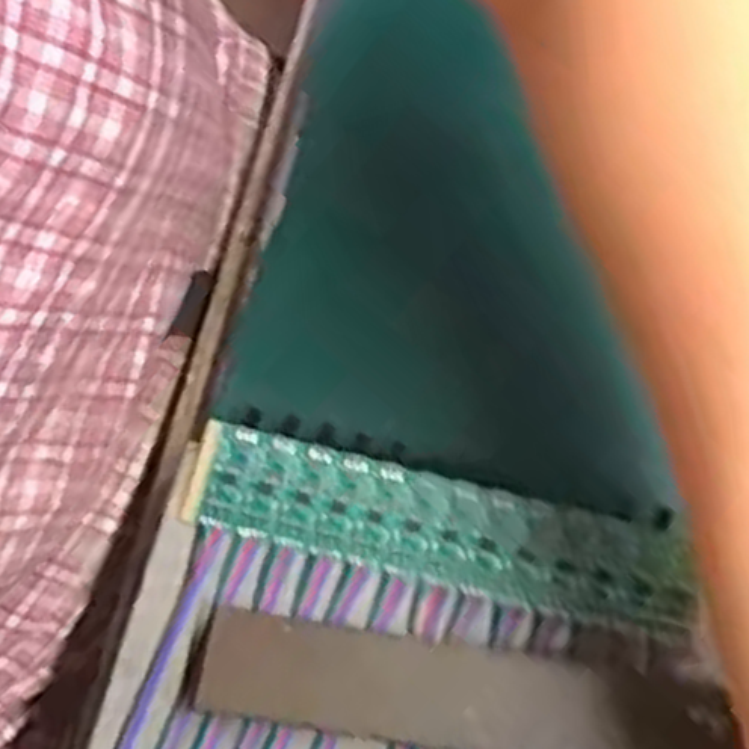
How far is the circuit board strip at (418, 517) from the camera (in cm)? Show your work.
Endpoints: (207, 474), (695, 594)
Actual span ≈ 15.6 cm
Span in the image = √((695 - 207)² + (594 - 474)²) = 503 px
Focal length ≈ 1180 px
Distance = focal length × actual span / span in the image = 1180 × 15.6 / 503 = 36.6 cm
